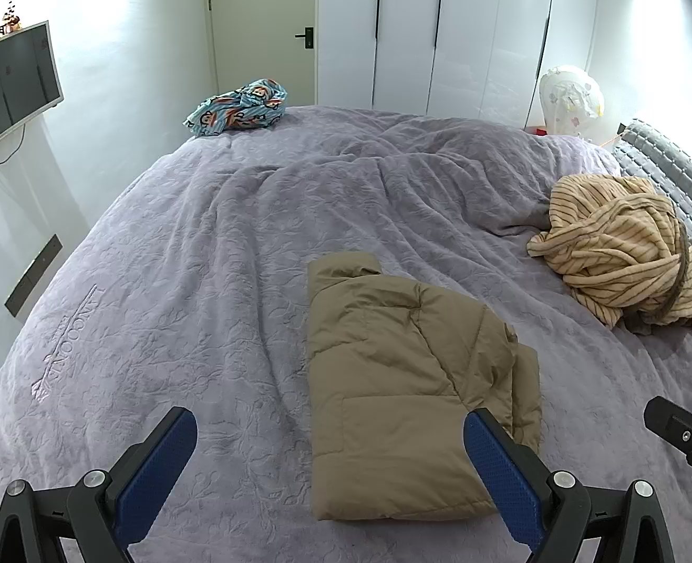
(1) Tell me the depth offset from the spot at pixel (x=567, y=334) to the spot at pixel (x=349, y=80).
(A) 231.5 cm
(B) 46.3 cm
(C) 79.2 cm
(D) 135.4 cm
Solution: (D) 135.4 cm
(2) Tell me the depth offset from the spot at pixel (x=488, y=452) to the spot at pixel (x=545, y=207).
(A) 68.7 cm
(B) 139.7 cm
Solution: (A) 68.7 cm
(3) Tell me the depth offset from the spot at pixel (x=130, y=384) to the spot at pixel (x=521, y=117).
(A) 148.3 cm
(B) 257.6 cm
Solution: (A) 148.3 cm
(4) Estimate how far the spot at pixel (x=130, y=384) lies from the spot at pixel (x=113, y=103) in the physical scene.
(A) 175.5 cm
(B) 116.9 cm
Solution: (A) 175.5 cm
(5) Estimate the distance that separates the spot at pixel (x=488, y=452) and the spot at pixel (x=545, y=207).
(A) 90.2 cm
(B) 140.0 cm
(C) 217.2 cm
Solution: (A) 90.2 cm
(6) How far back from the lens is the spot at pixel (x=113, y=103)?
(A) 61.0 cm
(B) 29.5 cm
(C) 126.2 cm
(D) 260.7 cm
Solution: (C) 126.2 cm
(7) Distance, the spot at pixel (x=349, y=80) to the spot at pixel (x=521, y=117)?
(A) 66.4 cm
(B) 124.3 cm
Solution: (B) 124.3 cm
